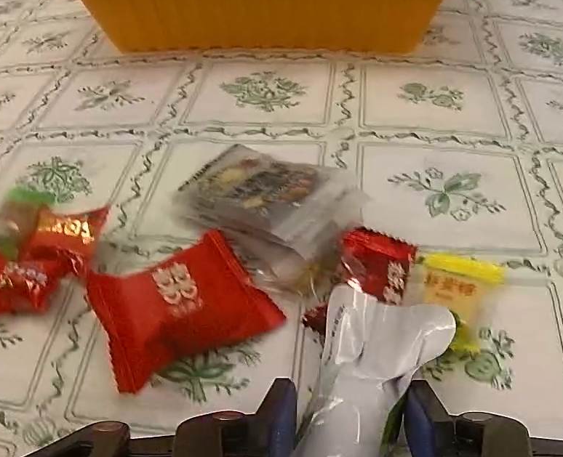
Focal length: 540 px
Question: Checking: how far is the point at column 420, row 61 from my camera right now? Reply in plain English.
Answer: The camera is separated from the point at column 420, row 61 by 34.0 cm.

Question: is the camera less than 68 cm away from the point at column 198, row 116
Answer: yes

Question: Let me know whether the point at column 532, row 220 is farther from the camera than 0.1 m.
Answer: yes

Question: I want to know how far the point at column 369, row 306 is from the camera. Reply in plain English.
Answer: Measured from the camera, the point at column 369, row 306 is 14.9 cm away.

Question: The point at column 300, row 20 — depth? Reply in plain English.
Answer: The range from the camera to the point at column 300, row 20 is 32.9 cm.

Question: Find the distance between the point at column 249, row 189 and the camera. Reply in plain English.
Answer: From where the picture was taken, the point at column 249, row 189 is about 21.5 cm away.

